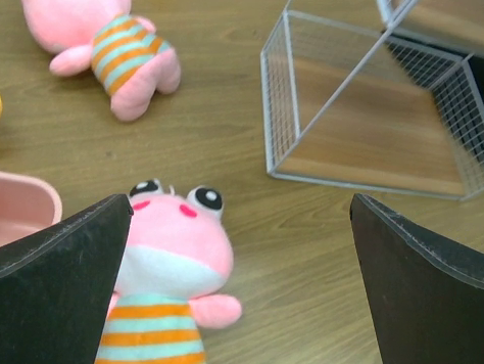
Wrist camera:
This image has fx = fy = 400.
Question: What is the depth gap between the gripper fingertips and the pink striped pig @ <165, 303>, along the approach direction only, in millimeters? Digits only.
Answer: 28

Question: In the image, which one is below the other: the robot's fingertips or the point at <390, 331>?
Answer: the point at <390, 331>

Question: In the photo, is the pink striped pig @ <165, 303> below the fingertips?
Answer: yes

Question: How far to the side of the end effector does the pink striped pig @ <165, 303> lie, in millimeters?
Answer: left by 62

